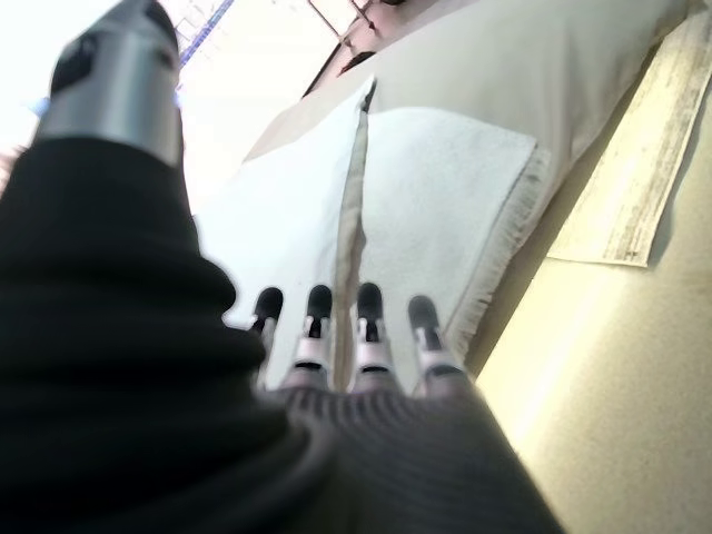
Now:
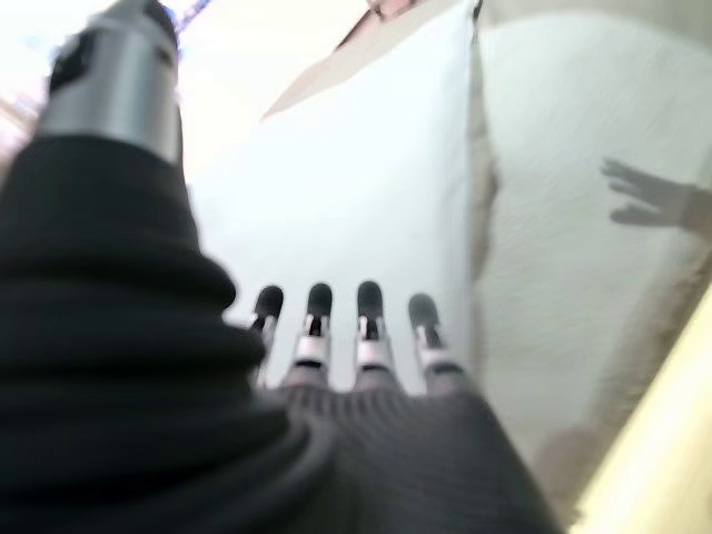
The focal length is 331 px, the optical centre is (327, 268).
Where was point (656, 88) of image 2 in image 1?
[468, 164]
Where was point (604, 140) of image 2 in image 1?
[432, 205]
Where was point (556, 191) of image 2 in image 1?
[402, 242]
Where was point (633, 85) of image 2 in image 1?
[452, 163]
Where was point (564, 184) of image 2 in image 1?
[407, 237]
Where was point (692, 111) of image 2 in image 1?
[490, 180]
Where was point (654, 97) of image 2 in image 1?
[466, 171]
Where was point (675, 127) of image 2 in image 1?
[478, 192]
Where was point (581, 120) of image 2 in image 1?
[418, 191]
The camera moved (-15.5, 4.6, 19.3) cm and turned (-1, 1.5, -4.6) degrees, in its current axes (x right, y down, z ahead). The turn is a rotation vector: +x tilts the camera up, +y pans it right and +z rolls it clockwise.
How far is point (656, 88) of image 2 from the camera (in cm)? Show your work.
Same point in image 1: (468, 164)
Lens distortion: too large to triangulate
Estimated depth: about 39.2 cm
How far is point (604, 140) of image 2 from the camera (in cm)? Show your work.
Same point in image 1: (432, 205)
Lens distortion: small
Corrected for the turn = (432, 205) rotated by (1, -1.5, 4.6) degrees = (428, 208)
Shift in x = 428 - 604 = -176 px
Pixels from centre = 428 - 327 = 101 px
Depth = (focal length * move right - pixels from centre * move ahead) / shift = (331 * (-15.5) - 101 * 19.3) / (-176) = (-5130.5 - 1949.3) / (-176) = -7079.8 / (-176) = 40.2 cm
